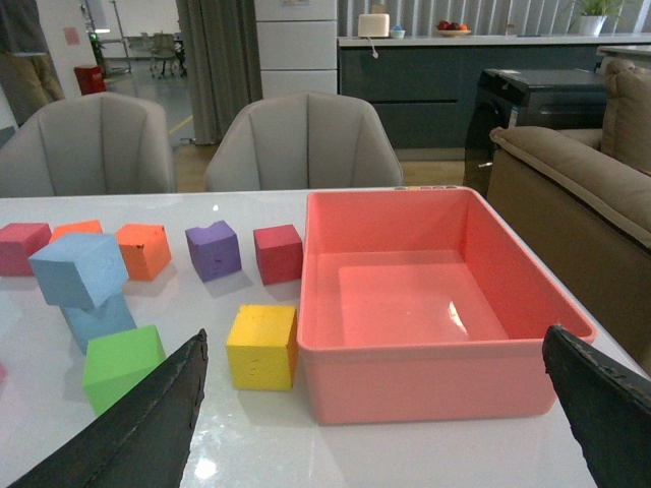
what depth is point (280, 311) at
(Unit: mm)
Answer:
420 millimeters
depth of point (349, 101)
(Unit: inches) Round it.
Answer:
42 inches
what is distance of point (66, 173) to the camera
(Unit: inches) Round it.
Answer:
43 inches
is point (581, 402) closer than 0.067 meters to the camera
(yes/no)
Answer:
no
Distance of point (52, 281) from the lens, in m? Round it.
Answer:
0.41 meters
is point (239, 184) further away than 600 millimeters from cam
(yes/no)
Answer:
yes
